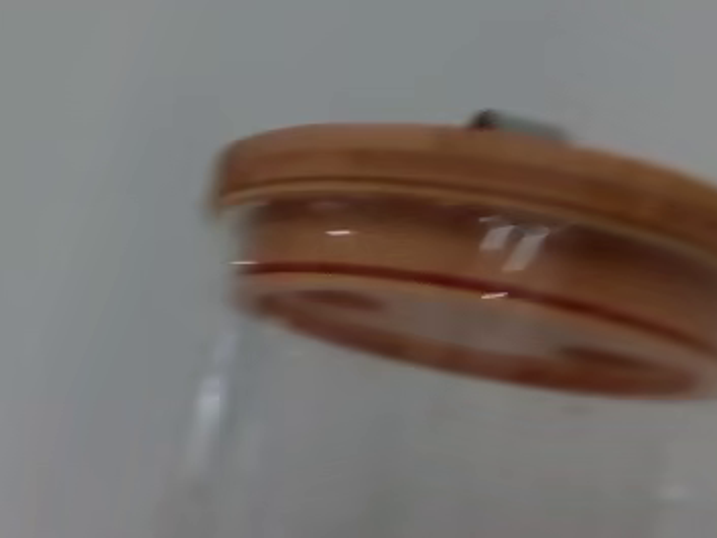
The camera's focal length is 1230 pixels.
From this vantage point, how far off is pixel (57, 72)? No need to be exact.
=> around 50 centimetres
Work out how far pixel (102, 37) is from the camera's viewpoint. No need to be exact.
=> around 49 centimetres
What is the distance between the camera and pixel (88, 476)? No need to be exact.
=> around 46 centimetres
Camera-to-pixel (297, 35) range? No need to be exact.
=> around 47 centimetres
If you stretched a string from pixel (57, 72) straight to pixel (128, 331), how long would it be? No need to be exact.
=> around 11 centimetres
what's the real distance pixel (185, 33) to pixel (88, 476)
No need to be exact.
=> around 18 centimetres
